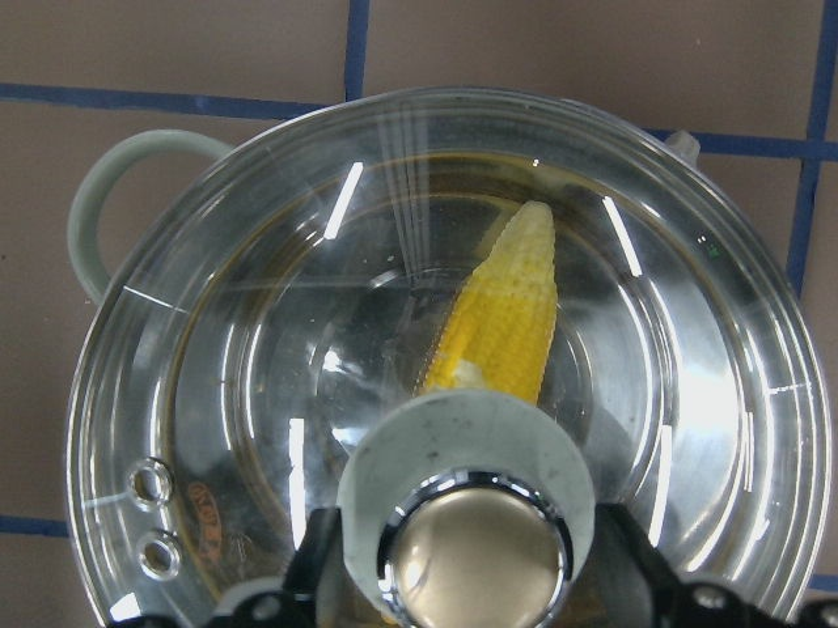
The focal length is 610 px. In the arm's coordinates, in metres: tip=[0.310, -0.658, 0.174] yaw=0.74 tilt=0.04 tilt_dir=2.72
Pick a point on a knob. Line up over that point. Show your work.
Knob: at (472, 555)
Where the gripper would land: (468, 537)
Offset right in the picture ≈ -0.001 m
Offset up in the picture ≈ 0.006 m (measured in the arm's xy plane; from this camera angle, the point appears below the landing spot)
Picture right, in the arm's axes = (cos(yaw), sin(yaw)) = (cos(0.74), sin(0.74)) = (0.738, 0.674)
Picture up, in the arm's axes = (-sin(yaw), cos(yaw)) = (-0.674, 0.738)
Move = offset right × picture right + offset up × picture up = -0.001 × (0.738, 0.674) + 0.006 × (-0.674, 0.738) = (-0.005, 0.004) m
New position = tip + move = (0.310, -0.658) + (-0.005, 0.004) = (0.305, -0.654) m
Distance to move = √((-0.005)² + 0.004²) = 0.006 m
Lined up before the move (within 0.02 m)? 0.006 < 0.02, so yes
